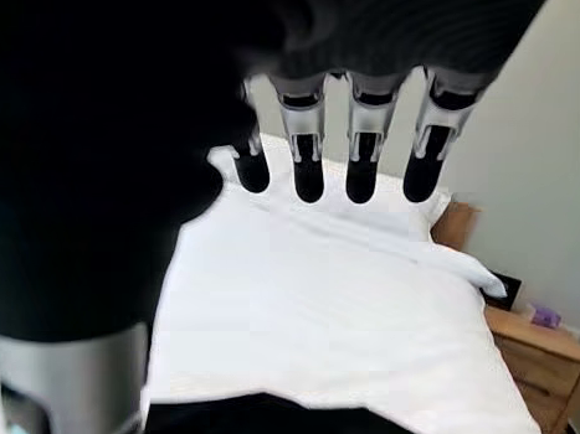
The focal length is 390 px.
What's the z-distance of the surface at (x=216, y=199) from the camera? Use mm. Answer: 74
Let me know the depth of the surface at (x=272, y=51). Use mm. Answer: 65
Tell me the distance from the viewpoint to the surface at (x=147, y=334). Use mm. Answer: 77
